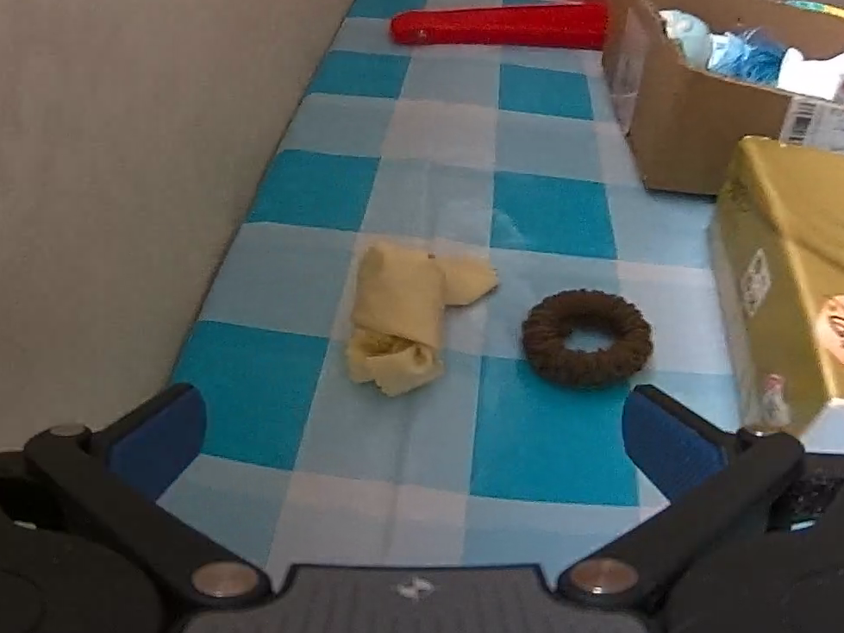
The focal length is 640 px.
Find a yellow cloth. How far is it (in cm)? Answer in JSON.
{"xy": [404, 286], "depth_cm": 21.0}
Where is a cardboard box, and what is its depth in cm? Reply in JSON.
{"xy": [682, 115], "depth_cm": 26.3}
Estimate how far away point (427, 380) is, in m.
0.211
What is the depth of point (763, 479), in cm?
7.7
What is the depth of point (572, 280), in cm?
25.6
